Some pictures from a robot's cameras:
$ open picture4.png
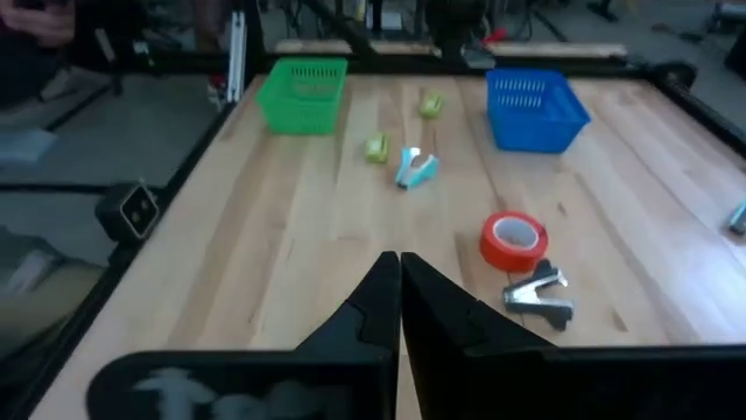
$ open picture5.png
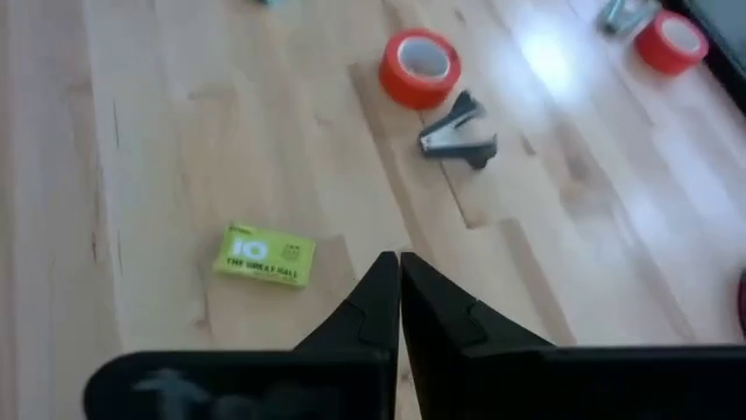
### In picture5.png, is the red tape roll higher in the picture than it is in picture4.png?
yes

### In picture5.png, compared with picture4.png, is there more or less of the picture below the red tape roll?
more

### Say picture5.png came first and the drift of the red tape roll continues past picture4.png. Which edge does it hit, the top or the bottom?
the bottom

